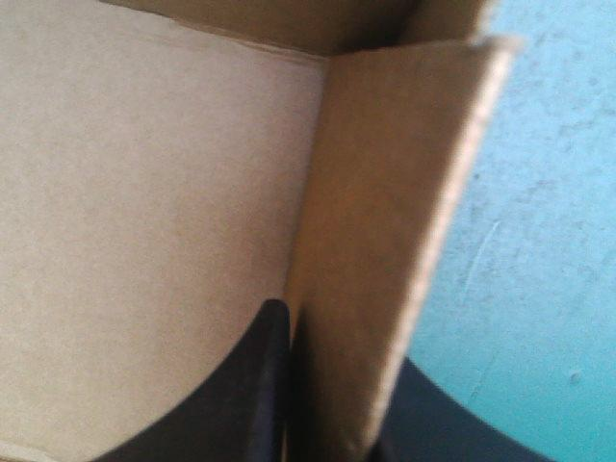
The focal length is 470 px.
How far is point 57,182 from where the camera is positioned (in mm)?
161

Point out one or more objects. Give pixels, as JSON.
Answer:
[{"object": "wall", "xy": [384, 241]}]

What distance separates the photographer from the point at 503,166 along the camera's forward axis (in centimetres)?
16.2

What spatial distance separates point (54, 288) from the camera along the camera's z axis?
0.168 metres

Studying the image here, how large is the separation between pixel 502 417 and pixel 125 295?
0.480 feet

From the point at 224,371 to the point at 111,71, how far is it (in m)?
0.112

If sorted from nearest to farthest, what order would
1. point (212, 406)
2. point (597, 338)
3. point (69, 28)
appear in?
point (212, 406) < point (69, 28) < point (597, 338)

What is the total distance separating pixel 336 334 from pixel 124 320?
0.116m

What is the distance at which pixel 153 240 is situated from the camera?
0.545ft

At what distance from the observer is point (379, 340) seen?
63 millimetres

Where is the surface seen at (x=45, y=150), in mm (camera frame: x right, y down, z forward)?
(-86, -19, 159)

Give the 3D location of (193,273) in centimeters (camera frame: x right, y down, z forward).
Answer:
(-4.0, 2.3, 16.9)

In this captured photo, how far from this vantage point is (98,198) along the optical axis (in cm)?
16.2

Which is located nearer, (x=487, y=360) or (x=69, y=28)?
(x=69, y=28)

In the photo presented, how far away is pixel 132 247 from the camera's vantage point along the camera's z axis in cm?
16.6

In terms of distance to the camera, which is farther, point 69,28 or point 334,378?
point 69,28

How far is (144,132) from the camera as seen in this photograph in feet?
0.522

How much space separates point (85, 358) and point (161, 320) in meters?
0.031
